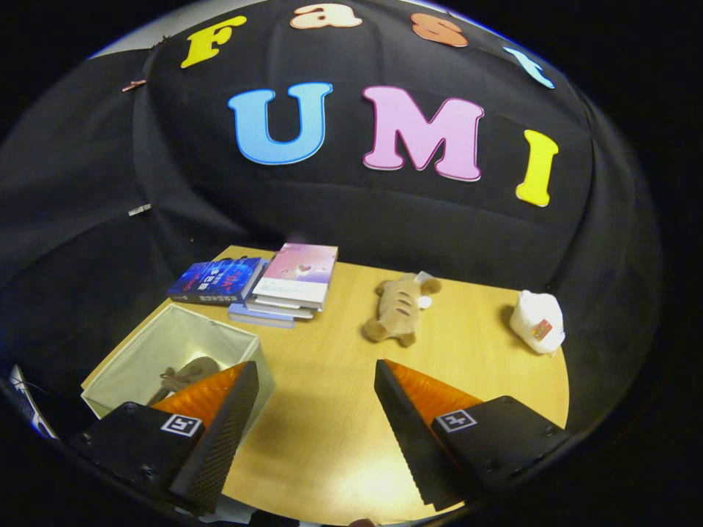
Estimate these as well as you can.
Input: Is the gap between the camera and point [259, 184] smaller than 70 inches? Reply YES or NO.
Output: YES
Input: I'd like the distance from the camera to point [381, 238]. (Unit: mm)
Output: about 762 millimetres
